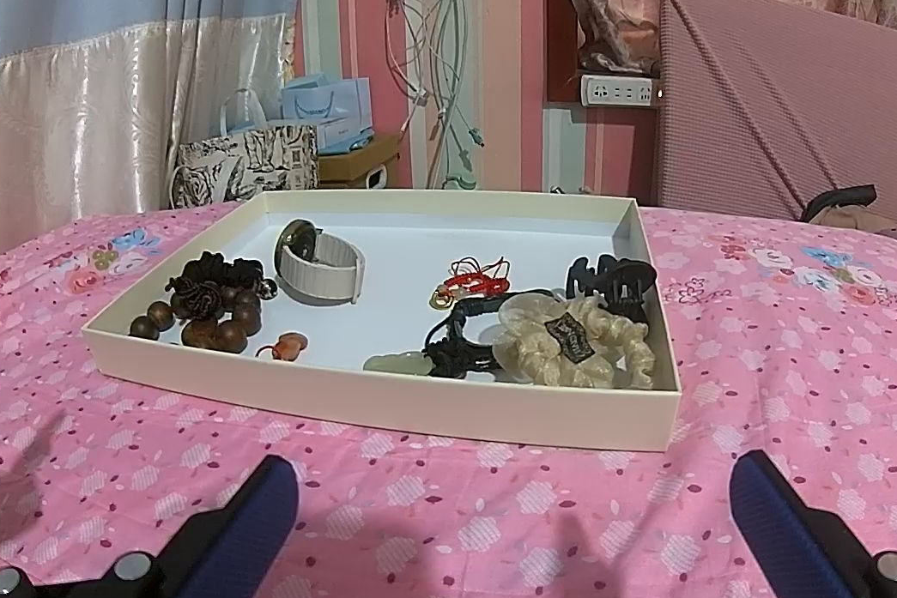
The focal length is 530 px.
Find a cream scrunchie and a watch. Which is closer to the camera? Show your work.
Cream scrunchie: at (525, 351), depth ≈ 23.1 cm
Watch: at (301, 269), depth ≈ 31.1 cm
Depths: 23.1 < 31.1
Answer: cream scrunchie
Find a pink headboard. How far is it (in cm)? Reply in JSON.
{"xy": [783, 103], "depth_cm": 88.3}
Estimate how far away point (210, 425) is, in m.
0.23
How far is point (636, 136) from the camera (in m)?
1.06
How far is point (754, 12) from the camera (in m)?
0.84
